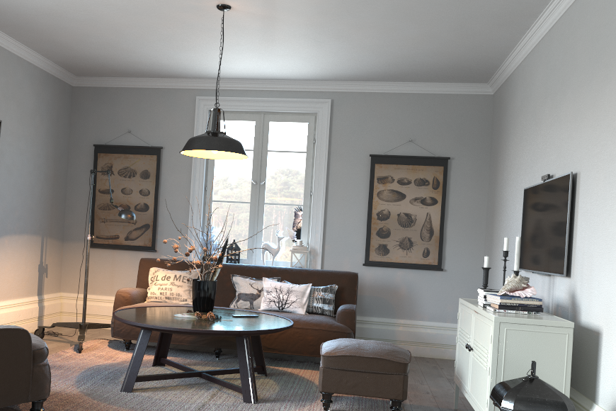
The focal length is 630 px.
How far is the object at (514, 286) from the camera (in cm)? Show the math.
Endpoints: (499, 289), (536, 293)
Actual span ~ 20.4 cm
Apparent span = sqrt((536 - 499)**2 + (293 - 289)**2) = 37 px
Distance = focal length * actual span / apparent span = 630 * 20.4 / 37 = 347.4 cm
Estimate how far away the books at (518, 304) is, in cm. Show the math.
Endpoints: (490, 304), (542, 304)
Actual span ~ 29.2 cm
Apparent span = 542 - 490 = 52 px
Distance = focal length * actual span / apparent span = 630 * 29.2 / 52 = 353.8 cm
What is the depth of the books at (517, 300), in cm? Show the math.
Endpoints: (486, 298), (542, 301)
Actual span ~ 31.3 cm
Apparent span = sqrt((542 - 486)**2 + (301 - 298)**2) = 56 px
Distance = focal length * actual span / apparent span = 630 * 31.3 / 56 = 352.1 cm
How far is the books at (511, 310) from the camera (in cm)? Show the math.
Endpoints: (486, 307), (542, 311)
Actual span ~ 32.0 cm
Apparent span = sqrt((542 - 486)**2 + (311 - 307)**2) = 56 px
Distance = focal length * actual span / apparent span = 630 * 32.0 / 56 = 360.0 cm
